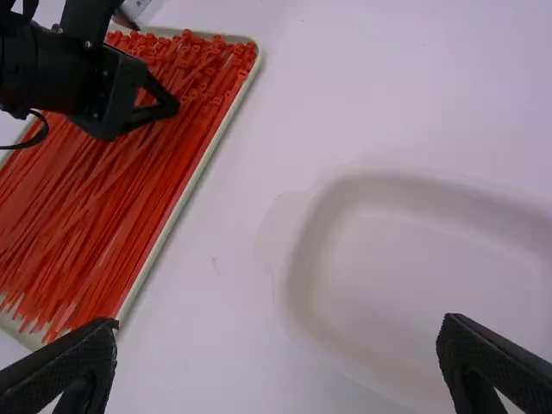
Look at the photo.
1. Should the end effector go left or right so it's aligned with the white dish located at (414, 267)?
That's right.
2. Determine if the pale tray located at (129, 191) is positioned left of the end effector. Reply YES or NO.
YES
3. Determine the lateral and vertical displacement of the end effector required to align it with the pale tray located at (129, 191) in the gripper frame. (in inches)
Move the gripper 6 in left and 2 in down.
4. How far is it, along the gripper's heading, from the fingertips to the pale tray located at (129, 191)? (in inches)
Around 9 in forward.
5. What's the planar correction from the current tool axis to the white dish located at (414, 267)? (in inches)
Move 4 in right and 3 in down.
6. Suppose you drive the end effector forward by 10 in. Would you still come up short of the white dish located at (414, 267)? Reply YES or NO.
NO
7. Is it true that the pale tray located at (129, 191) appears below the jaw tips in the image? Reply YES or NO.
NO.
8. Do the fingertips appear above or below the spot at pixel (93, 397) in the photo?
The fingertips appear above the spot at pixel (93, 397) in the photo.
